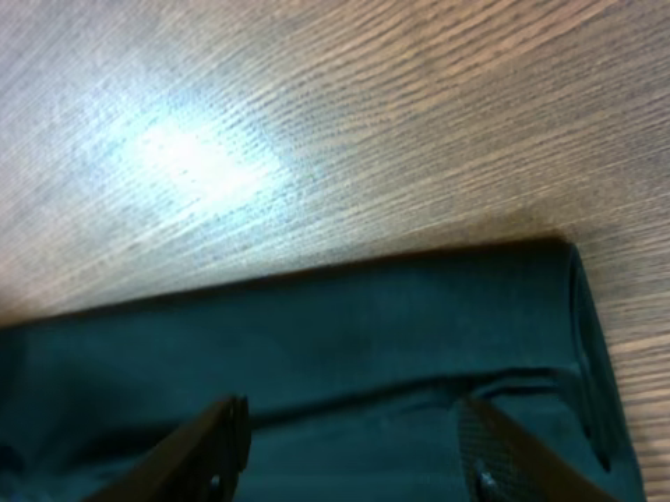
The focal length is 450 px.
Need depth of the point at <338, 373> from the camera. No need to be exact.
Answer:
approx. 229 millimeters
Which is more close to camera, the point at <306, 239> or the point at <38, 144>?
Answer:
the point at <306, 239>
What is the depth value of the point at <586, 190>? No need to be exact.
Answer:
approx. 159 millimeters
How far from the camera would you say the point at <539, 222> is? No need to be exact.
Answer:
approx. 170 millimeters
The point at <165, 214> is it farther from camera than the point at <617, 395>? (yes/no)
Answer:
yes
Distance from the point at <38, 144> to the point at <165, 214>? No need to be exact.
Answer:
approx. 82 millimeters
